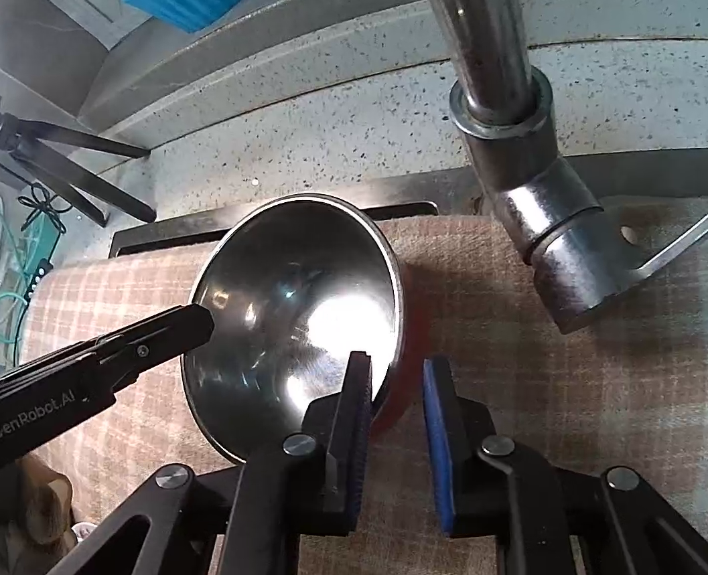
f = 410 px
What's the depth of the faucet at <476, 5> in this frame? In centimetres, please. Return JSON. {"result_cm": 7.6}
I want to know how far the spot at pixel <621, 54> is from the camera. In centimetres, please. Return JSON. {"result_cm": 19.6}
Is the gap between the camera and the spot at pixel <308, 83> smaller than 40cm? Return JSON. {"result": true}
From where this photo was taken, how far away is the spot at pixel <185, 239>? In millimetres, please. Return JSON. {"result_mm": 331}
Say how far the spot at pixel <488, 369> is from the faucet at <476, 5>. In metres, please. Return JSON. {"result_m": 0.139}
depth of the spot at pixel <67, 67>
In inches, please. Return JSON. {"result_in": 13.6}
